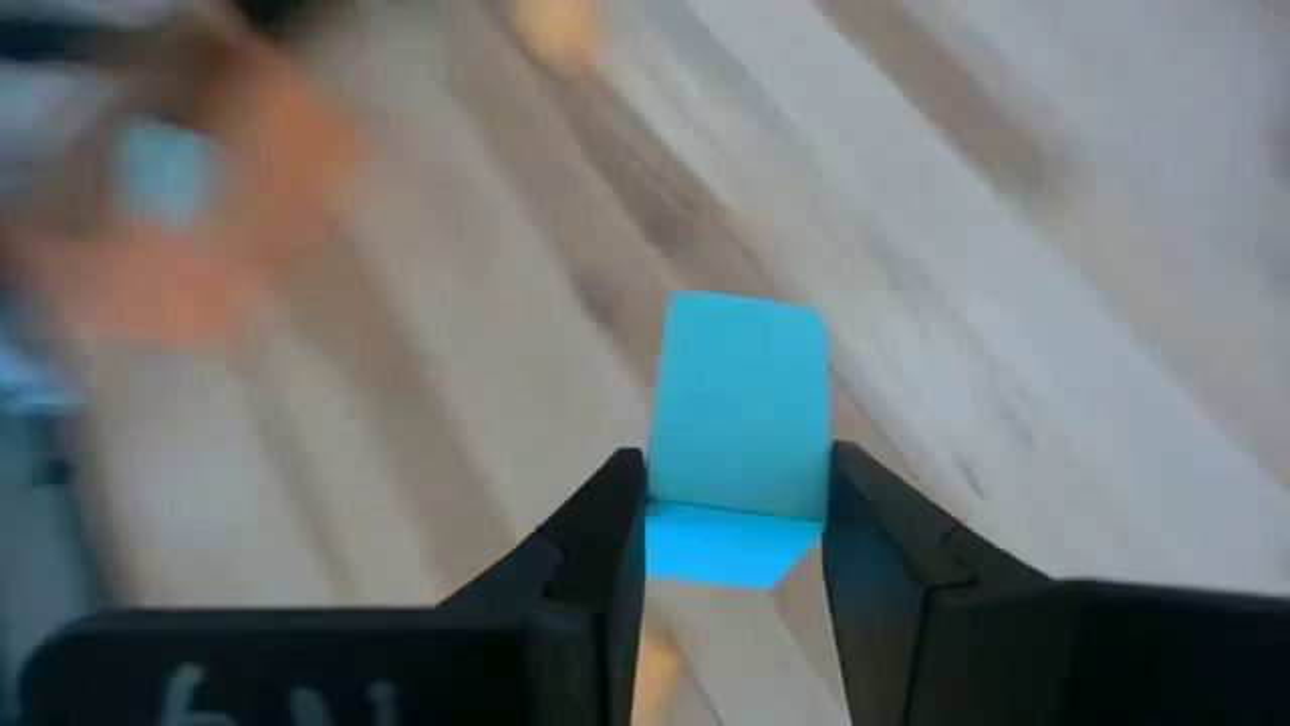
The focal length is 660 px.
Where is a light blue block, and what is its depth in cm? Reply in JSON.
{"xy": [168, 172], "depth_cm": 40.1}
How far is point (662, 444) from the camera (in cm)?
10.4
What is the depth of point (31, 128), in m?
0.413
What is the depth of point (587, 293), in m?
0.332
